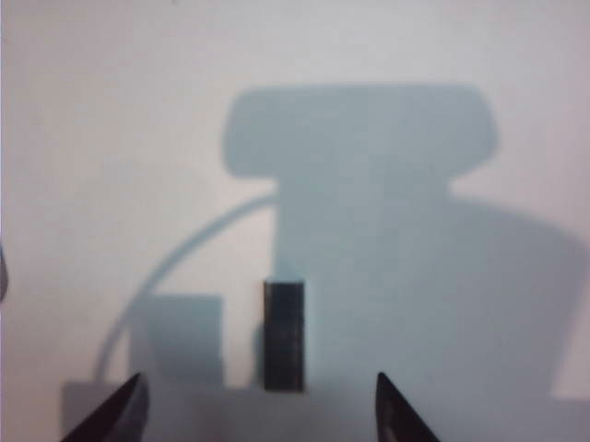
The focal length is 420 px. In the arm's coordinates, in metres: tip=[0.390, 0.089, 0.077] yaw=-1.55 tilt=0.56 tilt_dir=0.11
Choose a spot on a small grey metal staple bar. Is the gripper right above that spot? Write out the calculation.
Small grey metal staple bar: pixel (283, 334)
Going straight down, the gripper lands at: (279, 338)
Gap right in the image ≈ 0.002 m
Gap up in the image ≈ 0.001 m
Image right, in the arm's axes = (cos(yaw), sin(yaw)) = (cos(-1.55), sin(-1.55)) = (0.021, -1.000)
Image up, in the arm's axes = (-sin(yaw), cos(yaw)) = (1.000, 0.021)
Move = gap right · image right + gap up · image up = 0.002 · (0.021, -1.000) + 0.001 · (1.000, 0.021) = (0.001, -0.002) m
Target = tip + move = (0.390, 0.089) + (0.001, -0.002) = (0.391, 0.087) m
Length of the move = √(0.001² + (-0.002)²) = 0.002 m
Lined up (within 0.02 m)? 0.002 < 0.02, so yes
